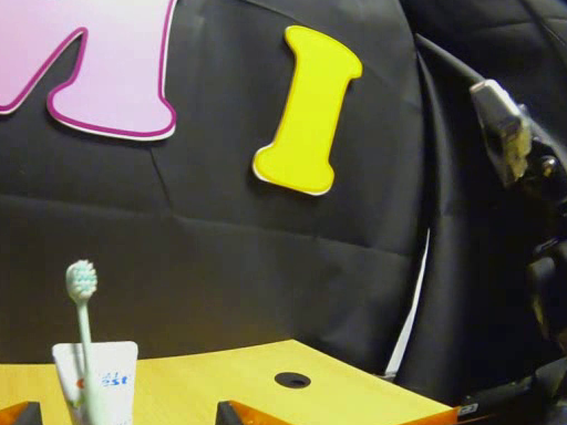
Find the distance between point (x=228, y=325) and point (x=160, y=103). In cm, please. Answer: 37.3 cm.
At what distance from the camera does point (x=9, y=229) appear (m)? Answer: 0.281 m.
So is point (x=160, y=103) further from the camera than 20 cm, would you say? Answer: Yes.
